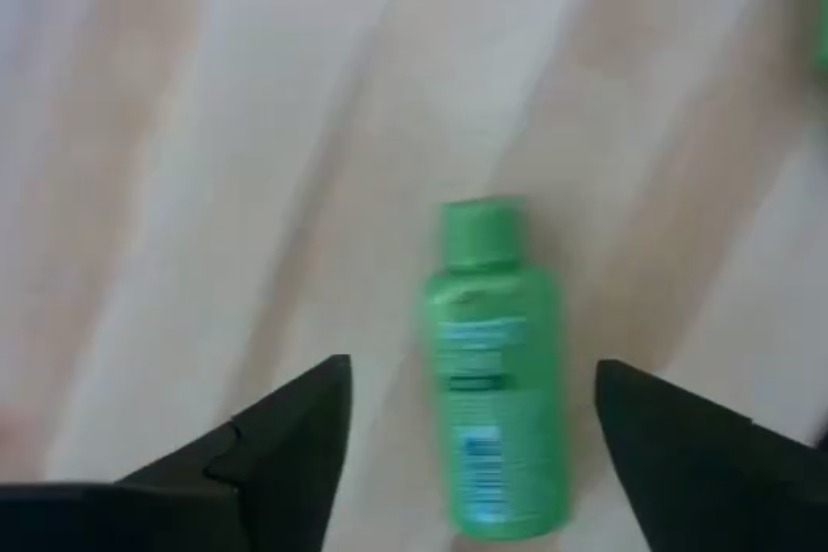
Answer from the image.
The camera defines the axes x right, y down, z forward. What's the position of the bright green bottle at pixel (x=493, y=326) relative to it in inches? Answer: (0.7, 0.4, 5.4)
